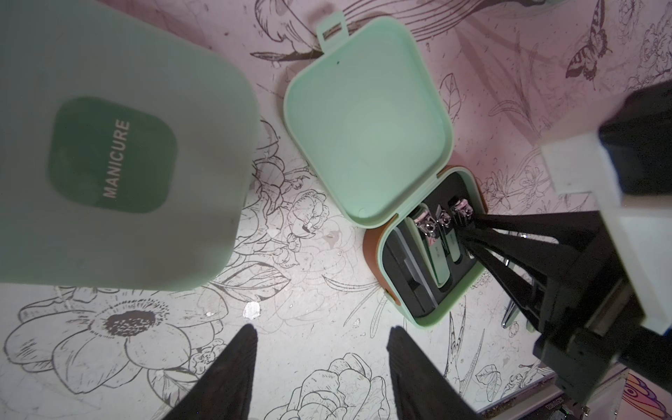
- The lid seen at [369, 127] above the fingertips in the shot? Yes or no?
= yes
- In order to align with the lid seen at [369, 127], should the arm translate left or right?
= right
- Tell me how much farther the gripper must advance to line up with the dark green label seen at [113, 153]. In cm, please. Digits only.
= 3.3
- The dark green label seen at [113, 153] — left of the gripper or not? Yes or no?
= yes
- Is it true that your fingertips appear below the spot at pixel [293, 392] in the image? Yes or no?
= no
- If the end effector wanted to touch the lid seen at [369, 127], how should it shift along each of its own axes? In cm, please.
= right 3.2, up 5.9, forward 11.1
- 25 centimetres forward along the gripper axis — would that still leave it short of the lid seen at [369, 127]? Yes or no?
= no
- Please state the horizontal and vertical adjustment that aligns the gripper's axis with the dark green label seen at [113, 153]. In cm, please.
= left 8.6, up 6.3
